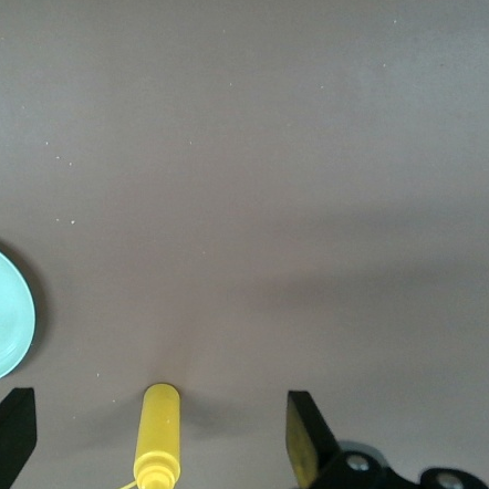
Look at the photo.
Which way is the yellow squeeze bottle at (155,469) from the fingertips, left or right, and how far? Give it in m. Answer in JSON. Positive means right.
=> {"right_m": -0.024}
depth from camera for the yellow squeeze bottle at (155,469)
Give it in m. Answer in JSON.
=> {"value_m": 0.407}
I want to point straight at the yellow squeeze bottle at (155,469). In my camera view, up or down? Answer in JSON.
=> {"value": "down"}
